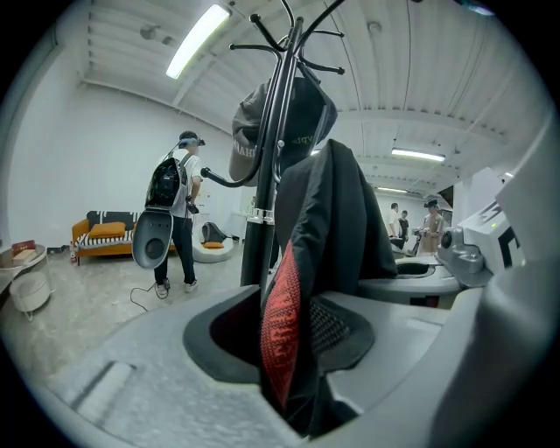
### As seen in the photo, which lies farther from the camera: the garment at <337, 220> or the spot at <292, 290>?
garment at <337, 220>

### Say whether the spot at <350, 206> is located less than 200 millimetres from the camera that shot this. Write 1 for yes and 0 for no.
1

### For this photo, is the spot at <222, 114> or the spot at <215, 143> closer to the camera?
spot at <222, 114>

### Can you see whether the spot at <302, 241> or the spot at <396, 166> is farther from the camera?
spot at <396, 166>

### Along the viewing direction, how far away is the spot at <209, 185> (millimetres)? Roughly is fine. Digits only.
2535

